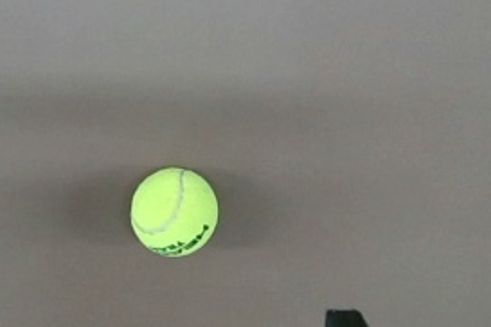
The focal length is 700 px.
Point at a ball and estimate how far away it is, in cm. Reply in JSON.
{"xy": [175, 211], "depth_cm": 54.1}
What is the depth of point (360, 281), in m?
0.591
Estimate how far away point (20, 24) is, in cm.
55.3
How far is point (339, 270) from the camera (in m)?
0.588
